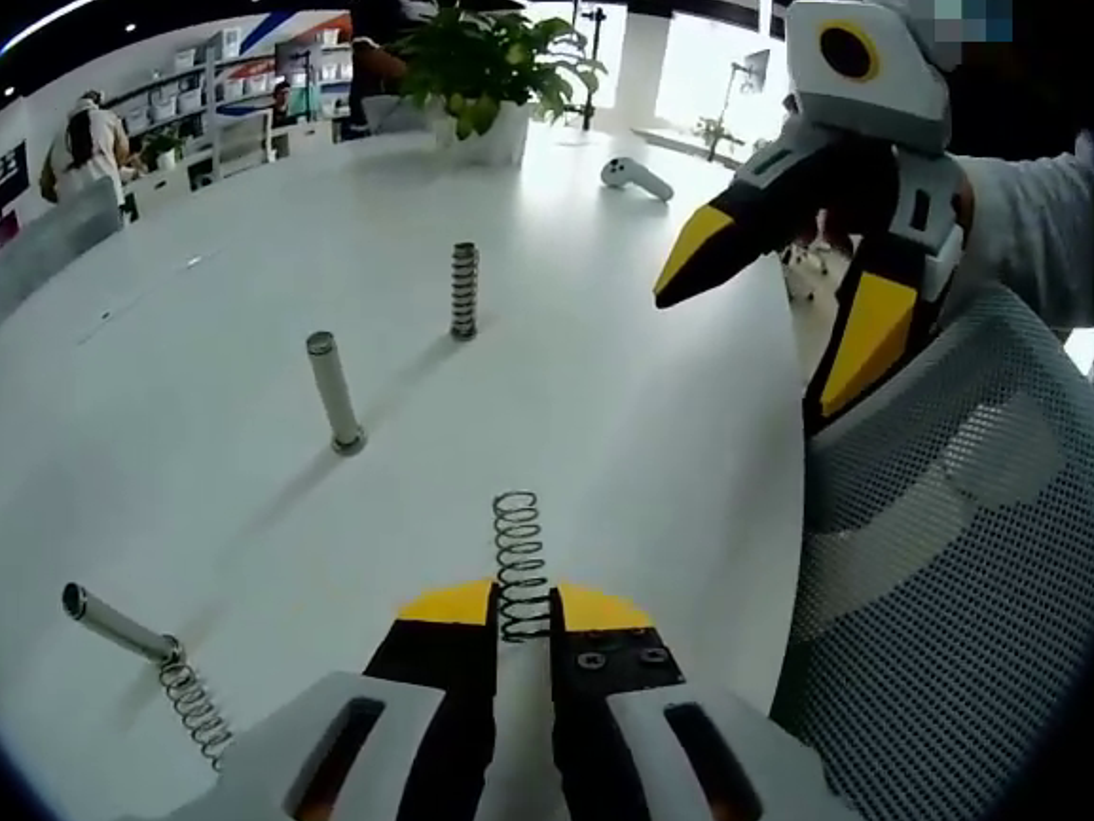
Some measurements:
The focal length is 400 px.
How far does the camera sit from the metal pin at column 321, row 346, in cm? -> Approximately 13.3 cm
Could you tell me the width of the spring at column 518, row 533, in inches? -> Approximately 0.7 in
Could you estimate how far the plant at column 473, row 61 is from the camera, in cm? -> Approximately 46.5 cm
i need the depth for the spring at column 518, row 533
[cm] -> Approximately 15.1 cm
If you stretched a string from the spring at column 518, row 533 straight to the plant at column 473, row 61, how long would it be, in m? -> Approximately 0.677 m
